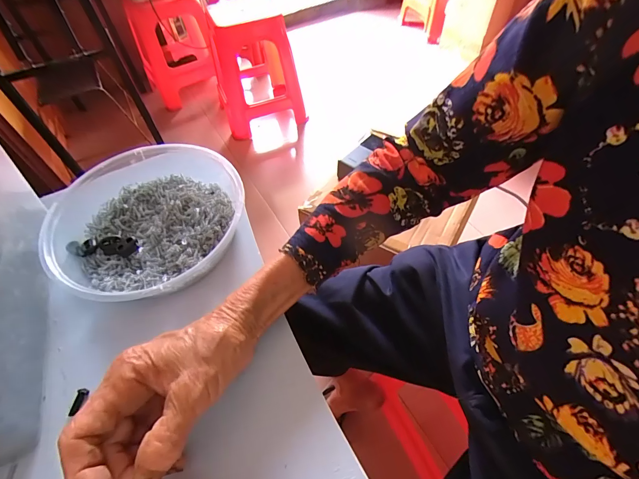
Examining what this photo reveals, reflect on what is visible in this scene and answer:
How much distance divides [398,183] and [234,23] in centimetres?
137.4

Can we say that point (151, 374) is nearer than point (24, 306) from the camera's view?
Yes

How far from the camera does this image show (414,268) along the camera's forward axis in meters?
0.444

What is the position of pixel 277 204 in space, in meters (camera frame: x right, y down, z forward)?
(-0.190, -0.161, 1.477)

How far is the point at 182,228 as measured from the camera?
1.102 feet

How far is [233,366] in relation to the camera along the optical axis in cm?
21.9

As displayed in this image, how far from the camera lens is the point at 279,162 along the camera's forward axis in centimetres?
156.4

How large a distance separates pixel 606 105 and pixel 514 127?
56 millimetres

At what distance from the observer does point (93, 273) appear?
0.309 metres

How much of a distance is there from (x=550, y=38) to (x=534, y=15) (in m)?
0.020

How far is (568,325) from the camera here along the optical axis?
248 mm

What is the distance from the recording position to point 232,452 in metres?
0.234

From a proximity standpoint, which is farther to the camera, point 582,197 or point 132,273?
point 132,273

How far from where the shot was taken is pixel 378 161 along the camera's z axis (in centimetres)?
31.8

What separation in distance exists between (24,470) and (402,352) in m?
0.378

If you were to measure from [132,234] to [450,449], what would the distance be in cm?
88.0

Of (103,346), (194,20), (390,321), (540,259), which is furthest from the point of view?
(194,20)

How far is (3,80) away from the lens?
1.041m

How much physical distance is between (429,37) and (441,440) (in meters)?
2.265

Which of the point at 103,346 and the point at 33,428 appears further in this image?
the point at 103,346

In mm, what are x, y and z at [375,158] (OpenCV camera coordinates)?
(56, -80, 322)

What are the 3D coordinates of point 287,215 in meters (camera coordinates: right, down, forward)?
(-0.142, -0.107, 1.445)

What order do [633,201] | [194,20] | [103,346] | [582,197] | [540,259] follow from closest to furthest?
[633,201]
[582,197]
[540,259]
[103,346]
[194,20]
